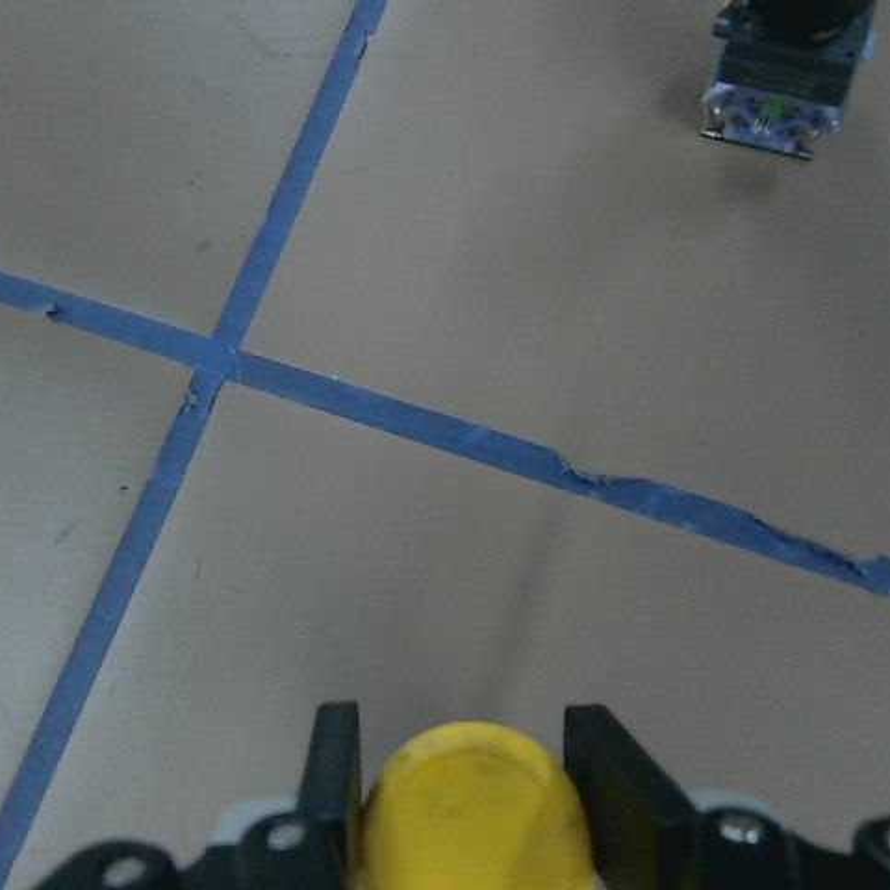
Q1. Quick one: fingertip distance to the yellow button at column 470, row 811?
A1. 2.6 centimeters

